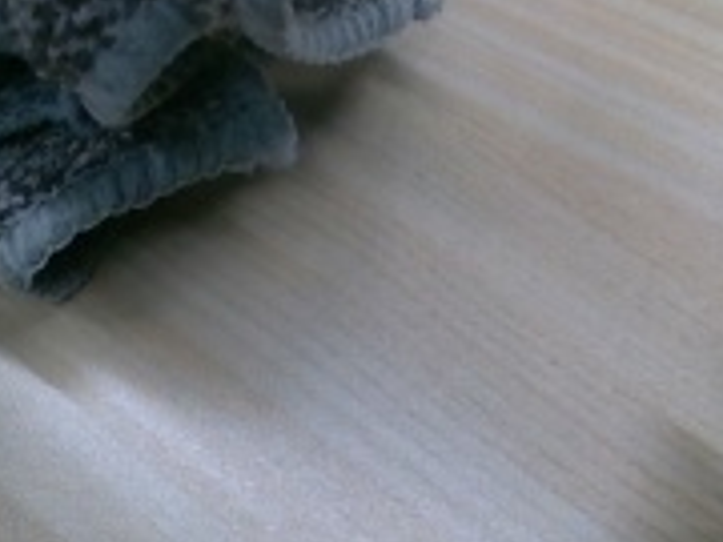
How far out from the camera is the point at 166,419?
0.328 ft

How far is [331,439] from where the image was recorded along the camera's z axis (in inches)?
4.01

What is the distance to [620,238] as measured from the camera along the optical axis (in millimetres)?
122

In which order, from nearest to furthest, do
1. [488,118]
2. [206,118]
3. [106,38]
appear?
[106,38] → [206,118] → [488,118]

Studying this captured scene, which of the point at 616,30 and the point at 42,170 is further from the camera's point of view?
the point at 616,30

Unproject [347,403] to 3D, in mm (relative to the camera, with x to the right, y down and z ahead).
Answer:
(-2, 16, 104)

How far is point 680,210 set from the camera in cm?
12.5

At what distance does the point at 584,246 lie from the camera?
0.12 m

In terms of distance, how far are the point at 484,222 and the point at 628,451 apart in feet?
0.11

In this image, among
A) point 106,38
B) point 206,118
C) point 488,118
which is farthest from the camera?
point 488,118

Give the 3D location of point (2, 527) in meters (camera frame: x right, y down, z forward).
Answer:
(-0.040, 0.029, 0.091)

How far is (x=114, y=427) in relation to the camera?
99 millimetres

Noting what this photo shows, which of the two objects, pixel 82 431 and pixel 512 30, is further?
pixel 512 30

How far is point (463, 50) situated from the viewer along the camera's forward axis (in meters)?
0.14

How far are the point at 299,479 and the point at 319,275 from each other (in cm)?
2.7

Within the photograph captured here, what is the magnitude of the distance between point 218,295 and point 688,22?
86 millimetres

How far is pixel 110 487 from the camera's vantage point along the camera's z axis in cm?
9.5

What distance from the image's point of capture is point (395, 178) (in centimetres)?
12.2

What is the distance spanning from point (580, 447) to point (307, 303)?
0.04 meters

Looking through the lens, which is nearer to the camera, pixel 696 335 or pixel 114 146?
pixel 114 146

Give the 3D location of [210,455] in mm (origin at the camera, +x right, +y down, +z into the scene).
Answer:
(-18, 21, 99)

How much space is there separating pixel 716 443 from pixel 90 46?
0.08 m

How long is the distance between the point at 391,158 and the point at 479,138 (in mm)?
13
